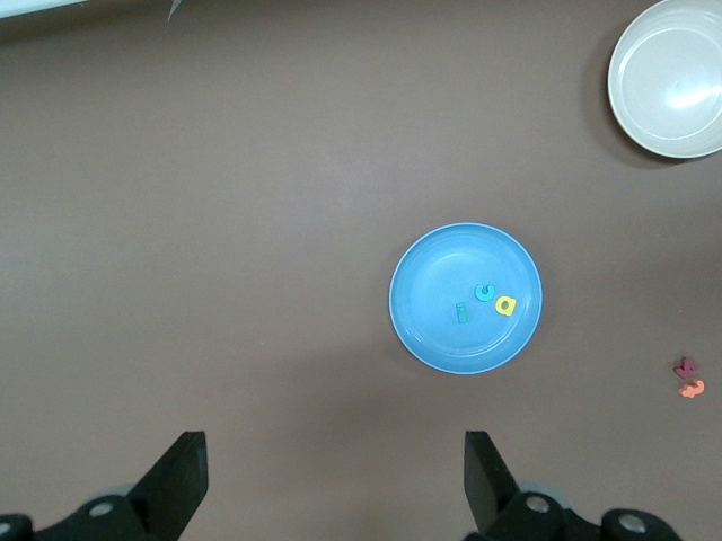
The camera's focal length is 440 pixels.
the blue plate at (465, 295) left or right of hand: right
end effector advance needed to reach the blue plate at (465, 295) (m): 0.42
